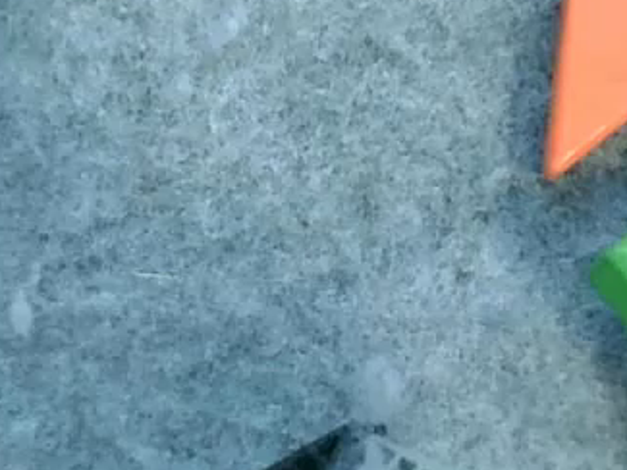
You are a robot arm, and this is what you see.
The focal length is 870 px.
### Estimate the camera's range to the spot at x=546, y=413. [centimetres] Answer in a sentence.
The camera is separated from the spot at x=546, y=413 by 12.4cm.

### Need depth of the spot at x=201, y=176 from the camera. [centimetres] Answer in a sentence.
In camera coordinates, the spot at x=201, y=176 has a depth of 13.8cm.

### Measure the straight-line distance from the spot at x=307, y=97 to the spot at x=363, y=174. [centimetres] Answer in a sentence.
The direct distance between the spot at x=307, y=97 and the spot at x=363, y=174 works out to 1.5cm.

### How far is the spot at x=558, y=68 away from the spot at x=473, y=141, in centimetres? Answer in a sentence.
Measured in 3D, the distance from the spot at x=558, y=68 to the spot at x=473, y=141 is 1.6cm.

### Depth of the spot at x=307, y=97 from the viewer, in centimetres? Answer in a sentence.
Looking through the camera, the spot at x=307, y=97 is about 13.6cm away.

